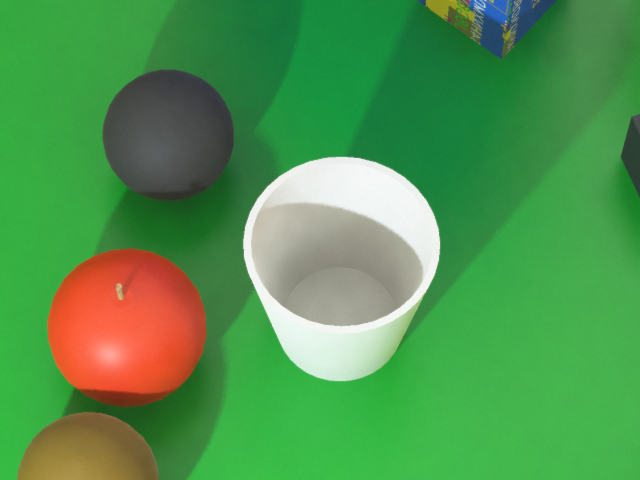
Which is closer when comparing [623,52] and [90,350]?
[90,350]

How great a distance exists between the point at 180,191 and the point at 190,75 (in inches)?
1.97

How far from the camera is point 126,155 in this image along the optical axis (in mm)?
877

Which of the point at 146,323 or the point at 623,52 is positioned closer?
the point at 146,323

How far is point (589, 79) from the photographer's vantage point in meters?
0.943

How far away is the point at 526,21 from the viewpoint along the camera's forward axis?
94.2 centimetres

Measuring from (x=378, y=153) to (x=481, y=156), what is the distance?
0.046 meters

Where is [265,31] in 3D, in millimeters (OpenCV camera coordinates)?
(-25, -96, 955)

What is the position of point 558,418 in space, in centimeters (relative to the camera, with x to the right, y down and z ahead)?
(10.0, 7.5, 87.1)

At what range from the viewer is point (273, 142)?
3.047 feet

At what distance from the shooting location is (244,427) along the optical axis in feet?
2.850

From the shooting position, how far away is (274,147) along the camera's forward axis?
3.044ft

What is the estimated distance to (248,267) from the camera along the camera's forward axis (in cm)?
81.6

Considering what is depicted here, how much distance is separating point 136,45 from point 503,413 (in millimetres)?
241

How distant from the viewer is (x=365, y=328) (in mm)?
805

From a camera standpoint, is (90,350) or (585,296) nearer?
(90,350)

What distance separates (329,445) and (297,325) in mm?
78
